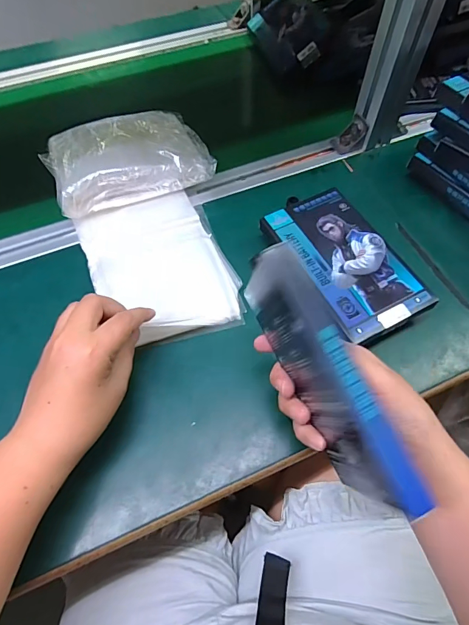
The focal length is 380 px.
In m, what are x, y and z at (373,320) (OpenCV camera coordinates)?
(0.124, 0.007, 0.341)

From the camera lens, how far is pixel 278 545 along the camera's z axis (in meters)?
0.417

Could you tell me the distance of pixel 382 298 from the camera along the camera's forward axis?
0.351 metres

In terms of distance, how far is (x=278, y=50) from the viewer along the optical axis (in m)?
0.574

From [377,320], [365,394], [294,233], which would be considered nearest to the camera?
[365,394]

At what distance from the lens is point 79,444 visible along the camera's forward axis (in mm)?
272

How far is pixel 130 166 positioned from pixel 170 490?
0.323 metres

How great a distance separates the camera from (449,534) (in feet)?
0.814

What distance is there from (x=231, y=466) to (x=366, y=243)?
246 mm

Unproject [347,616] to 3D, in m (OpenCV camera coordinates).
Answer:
(0.102, 0.275, 0.346)

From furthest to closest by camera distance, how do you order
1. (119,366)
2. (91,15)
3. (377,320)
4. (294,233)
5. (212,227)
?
(91,15), (212,227), (294,233), (377,320), (119,366)

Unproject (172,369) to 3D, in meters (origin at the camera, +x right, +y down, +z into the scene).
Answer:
(-0.058, 0.053, 0.356)

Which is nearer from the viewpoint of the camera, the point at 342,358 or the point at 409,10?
the point at 342,358

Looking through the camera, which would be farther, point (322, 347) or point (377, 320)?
point (377, 320)

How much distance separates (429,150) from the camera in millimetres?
436

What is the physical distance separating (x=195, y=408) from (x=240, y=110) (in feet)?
2.303

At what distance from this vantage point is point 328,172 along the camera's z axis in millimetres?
488

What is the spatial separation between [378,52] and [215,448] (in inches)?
17.44

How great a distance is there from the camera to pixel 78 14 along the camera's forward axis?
2.091 feet

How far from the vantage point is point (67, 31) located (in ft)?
2.116

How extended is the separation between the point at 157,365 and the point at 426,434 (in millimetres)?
228

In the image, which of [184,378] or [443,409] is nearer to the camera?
[184,378]

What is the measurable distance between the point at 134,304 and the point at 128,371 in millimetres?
82
